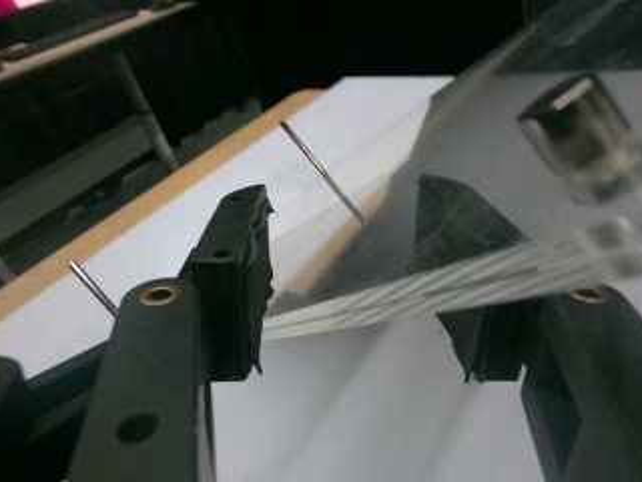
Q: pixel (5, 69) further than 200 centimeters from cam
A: No
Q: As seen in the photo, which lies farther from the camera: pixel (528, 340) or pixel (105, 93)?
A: Pixel (105, 93)
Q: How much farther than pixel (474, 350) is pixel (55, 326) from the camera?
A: Around 25 centimeters
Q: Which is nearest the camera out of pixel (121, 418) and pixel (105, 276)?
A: Pixel (121, 418)
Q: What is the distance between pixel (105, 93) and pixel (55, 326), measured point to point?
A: Around 167 centimeters
